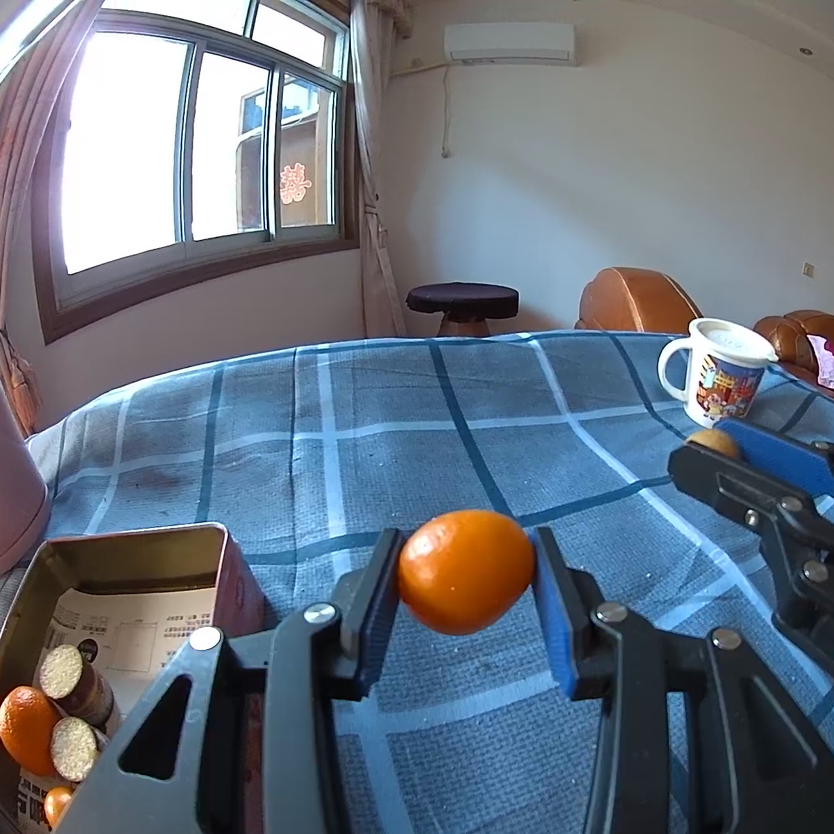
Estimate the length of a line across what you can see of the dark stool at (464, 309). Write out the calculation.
Real size ≈ 56.6 cm
Edges: (408, 308), (517, 310)
Size in the image = √((517 − 408)² + (310 − 308)²) = 109 px
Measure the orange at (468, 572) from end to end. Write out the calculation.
Real size ≈ 3.2 cm
Edges: (422, 526), (506, 610)
Size in the image = √((506 − 422)² + (610 − 526)²) = 119 px
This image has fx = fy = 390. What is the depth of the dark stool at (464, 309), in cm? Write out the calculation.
Depth = focal length × real size ÷ size in the image = 390 × 56.6 ÷ 109 = 202.5 cm
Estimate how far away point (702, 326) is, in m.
0.351
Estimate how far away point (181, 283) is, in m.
0.949
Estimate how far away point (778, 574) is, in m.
0.070
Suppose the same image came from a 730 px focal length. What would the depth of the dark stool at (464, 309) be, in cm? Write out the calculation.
Depth = focal length × real size ÷ size in the image = 730 × 56.6 ÷ 109 = 379.1 cm
